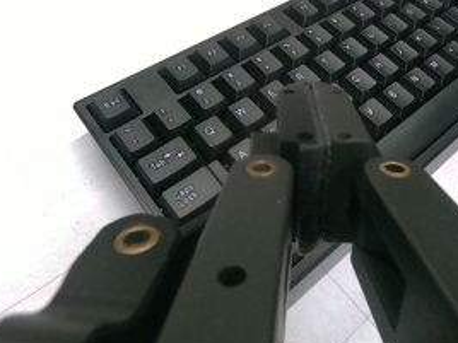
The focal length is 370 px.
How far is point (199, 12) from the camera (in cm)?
24.3
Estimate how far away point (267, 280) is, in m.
0.052
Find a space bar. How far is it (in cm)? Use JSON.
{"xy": [411, 137], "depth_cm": 18.2}
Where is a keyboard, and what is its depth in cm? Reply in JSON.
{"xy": [429, 28], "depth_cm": 22.6}
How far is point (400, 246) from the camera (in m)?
0.063
